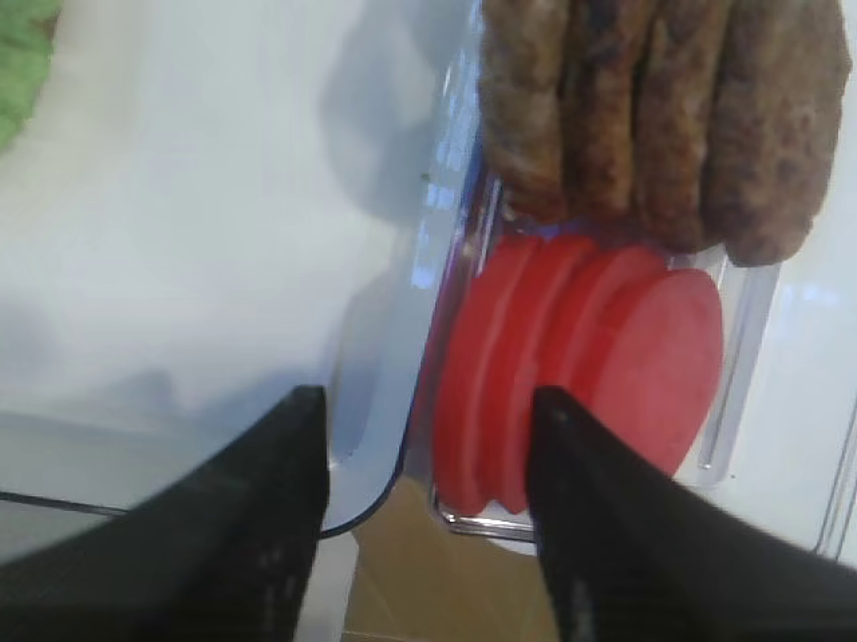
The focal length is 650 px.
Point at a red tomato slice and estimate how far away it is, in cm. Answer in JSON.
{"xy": [477, 328], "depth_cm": 16.5}
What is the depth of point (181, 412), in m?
0.209
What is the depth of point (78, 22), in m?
0.192
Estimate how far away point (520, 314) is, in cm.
16.7
